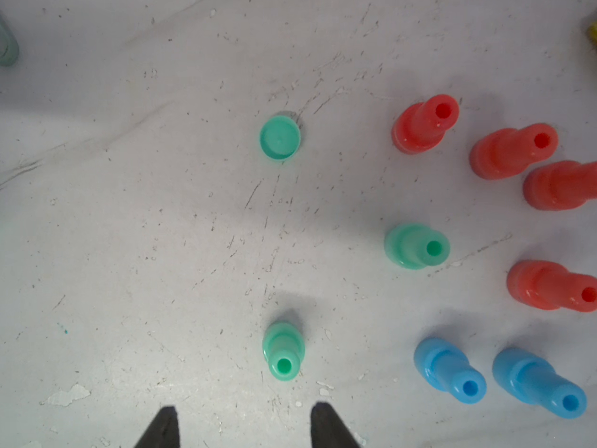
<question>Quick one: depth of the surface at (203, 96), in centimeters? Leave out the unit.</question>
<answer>21.2</answer>
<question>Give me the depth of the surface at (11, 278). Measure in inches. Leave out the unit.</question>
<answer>7.8</answer>
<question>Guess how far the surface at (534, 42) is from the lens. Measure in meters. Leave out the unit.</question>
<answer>0.227</answer>
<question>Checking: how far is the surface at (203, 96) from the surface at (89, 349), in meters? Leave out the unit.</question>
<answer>0.184</answer>
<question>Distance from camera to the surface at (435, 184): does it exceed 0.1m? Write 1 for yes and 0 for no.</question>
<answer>1</answer>
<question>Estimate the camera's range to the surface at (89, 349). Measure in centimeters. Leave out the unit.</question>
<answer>20.1</answer>
